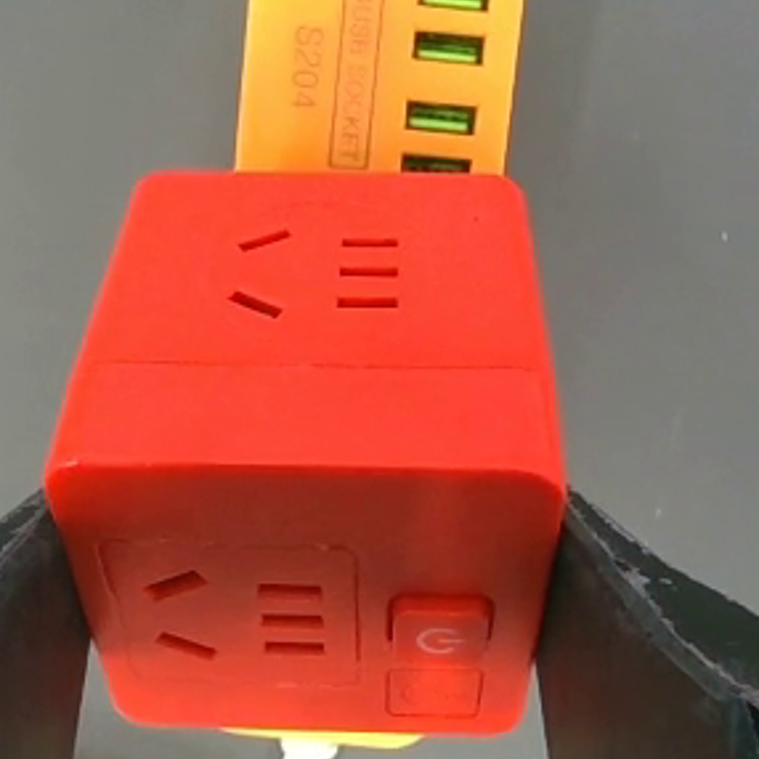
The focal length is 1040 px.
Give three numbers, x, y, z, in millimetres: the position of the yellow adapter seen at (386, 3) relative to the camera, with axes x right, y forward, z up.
8, 181, 62
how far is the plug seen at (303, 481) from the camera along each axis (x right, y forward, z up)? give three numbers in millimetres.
-4, 112, -13
